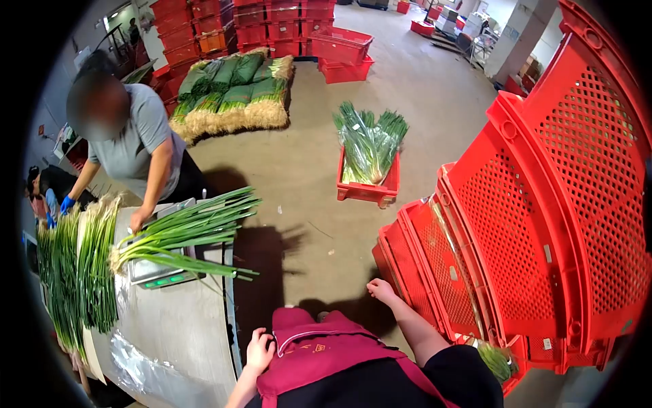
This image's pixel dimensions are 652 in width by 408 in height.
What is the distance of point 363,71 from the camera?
227.9 centimetres

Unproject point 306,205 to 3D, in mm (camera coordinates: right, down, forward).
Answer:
(-284, 12, 1608)

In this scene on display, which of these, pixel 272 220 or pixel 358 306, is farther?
pixel 272 220

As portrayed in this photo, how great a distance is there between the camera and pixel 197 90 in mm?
1456

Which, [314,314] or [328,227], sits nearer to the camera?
[314,314]

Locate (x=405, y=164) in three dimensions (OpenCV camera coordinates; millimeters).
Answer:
(621, -395, 1989)

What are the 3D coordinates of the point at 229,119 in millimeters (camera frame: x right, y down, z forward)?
(-999, -746, 1531)

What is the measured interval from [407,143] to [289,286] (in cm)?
189.1

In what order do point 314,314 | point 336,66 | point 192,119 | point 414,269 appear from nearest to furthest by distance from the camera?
1. point 414,269
2. point 314,314
3. point 192,119
4. point 336,66

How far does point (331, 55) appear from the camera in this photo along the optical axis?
1947 millimetres

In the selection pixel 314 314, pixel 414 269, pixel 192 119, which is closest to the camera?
pixel 414 269

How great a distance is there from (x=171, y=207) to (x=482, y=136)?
0.955m

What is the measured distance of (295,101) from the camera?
2.084m

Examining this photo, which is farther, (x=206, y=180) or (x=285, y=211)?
(x=285, y=211)

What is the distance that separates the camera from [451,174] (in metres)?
0.535

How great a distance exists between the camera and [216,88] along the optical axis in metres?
1.546

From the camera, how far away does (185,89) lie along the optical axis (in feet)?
4.727

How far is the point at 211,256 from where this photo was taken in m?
0.620

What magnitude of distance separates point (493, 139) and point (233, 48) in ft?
10.772

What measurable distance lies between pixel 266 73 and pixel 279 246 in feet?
5.815

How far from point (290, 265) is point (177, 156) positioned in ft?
3.357

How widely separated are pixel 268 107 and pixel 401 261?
5.085 ft

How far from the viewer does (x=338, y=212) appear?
1.605m
